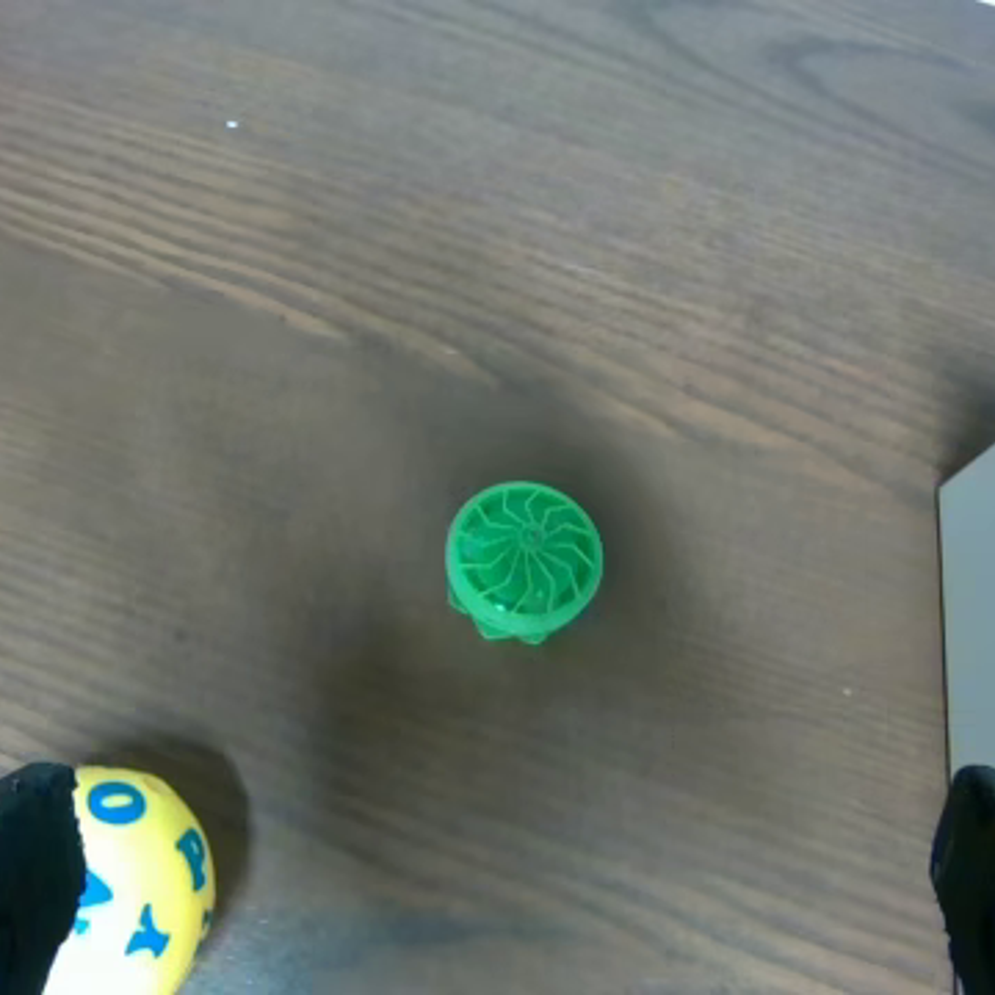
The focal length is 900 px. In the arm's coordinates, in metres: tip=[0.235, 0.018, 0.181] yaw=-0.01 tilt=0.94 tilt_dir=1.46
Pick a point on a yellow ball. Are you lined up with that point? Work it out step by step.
Yellow ball: at (142, 924)
Spot straight below the gripper: (397, 908)
Offset right in the picture ~ -0.061 m
Offset up in the picture ~ -0.008 m
Picture right, in the arm's axes = (cos(yaw), sin(yaw)) = (cos(-0.01), sin(-0.01)) = (1.000, -0.010)
Picture up, in the arm's axes = (-sin(yaw), cos(yaw)) = (0.010, 1.000)
Move = offset right * picture right + offset up * picture up = -0.061 * (1.000, -0.010) + (-0.008) * (0.010, 1.000) = (-0.061, -0.007) m
Target = tip + move = (0.235, 0.018) + (-0.061, -0.007) = (0.174, 0.011) m
Length of the move = sqrt((-0.061)**2 + (-0.007)**2) = 0.061 m
Lined up (within 0.02 m)? 0.061 >= 0.02, so no
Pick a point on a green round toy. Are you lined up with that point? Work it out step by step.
Green round toy: at (523, 540)
Spot straight below the gripper: (397, 908)
Offset right in the picture ~ 0.033 m
Offset up in the picture ~ 0.110 m
Picture right, in the arm's axes = (cos(yaw), sin(yaw)) = (cos(-0.01), sin(-0.01)) = (1.000, -0.010)
Picture up, in the arm's axes = (-sin(yaw), cos(yaw)) = (0.010, 1.000)
Move = offset right * picture right + offset up * picture up = 0.033 * (1.000, -0.010) + 0.110 * (0.010, 1.000) = (0.034, 0.110) m
Target = tip + move = (0.235, 0.018) + (0.034, 0.110) = (0.269, 0.128) m
Length of the move = sqrt(0.034**2 + 0.110**2) = 0.115 m
Lined up (within 0.02 m)? 0.115 >= 0.02, so no
